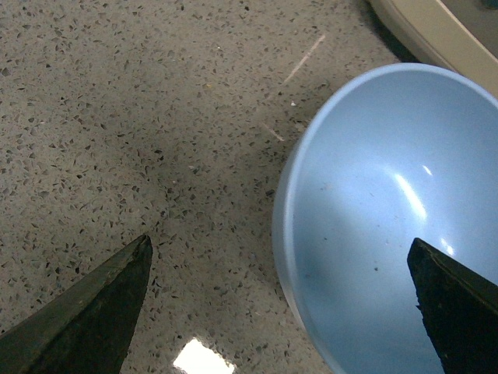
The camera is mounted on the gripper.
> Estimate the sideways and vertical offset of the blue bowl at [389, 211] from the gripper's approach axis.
right: 0.068 meters / down: 0.029 meters
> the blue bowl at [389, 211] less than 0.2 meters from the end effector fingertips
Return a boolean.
true
